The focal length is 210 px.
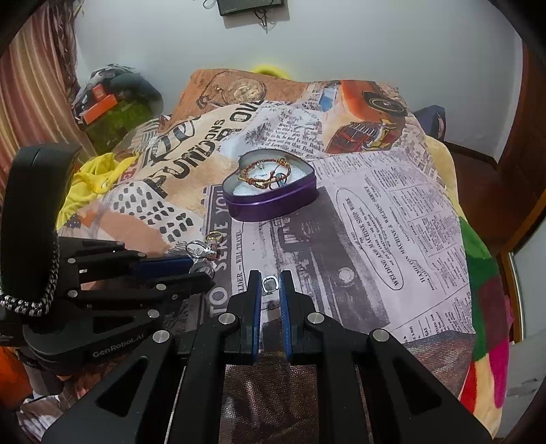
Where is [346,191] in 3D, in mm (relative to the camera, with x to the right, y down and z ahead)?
(91, -39, 224)

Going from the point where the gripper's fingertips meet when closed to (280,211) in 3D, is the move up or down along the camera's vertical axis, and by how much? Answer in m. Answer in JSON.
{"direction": "up", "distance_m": 0.051}

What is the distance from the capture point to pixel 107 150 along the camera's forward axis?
127.7 centimetres

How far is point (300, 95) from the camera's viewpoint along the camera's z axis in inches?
22.84

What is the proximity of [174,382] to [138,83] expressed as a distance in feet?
5.825

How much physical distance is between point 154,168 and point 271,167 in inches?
7.24

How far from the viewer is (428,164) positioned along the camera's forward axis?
26.7 cm

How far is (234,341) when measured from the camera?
0.229ft

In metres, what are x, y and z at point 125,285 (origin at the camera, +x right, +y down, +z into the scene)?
(-0.119, 0.050, 0.145)

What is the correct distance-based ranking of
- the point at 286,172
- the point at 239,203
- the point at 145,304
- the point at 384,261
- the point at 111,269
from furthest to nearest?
the point at 286,172 → the point at 239,203 → the point at 384,261 → the point at 111,269 → the point at 145,304

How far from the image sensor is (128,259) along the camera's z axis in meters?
0.140

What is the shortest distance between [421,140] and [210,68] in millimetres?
1409

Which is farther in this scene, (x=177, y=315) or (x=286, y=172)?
(x=286, y=172)

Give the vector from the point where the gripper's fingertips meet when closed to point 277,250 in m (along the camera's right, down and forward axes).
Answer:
(0.009, -0.015, 0.055)

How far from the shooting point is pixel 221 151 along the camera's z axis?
293 millimetres

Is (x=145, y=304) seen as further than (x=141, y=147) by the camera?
No

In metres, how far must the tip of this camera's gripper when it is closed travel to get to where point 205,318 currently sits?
0.061

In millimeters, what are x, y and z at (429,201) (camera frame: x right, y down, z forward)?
(197, -30, 199)

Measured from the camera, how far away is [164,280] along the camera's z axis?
132 mm

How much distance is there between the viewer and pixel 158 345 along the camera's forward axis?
0.059 metres

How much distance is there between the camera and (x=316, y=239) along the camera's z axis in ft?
0.611

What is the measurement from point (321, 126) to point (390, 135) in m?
0.143

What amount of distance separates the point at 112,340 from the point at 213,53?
1.572 m

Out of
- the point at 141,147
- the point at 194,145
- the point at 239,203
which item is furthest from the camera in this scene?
the point at 141,147

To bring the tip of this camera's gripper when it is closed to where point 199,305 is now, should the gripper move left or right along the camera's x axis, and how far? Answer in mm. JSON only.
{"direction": "left", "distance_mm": 55}

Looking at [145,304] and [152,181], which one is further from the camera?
[152,181]

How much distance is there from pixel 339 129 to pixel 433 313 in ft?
0.970
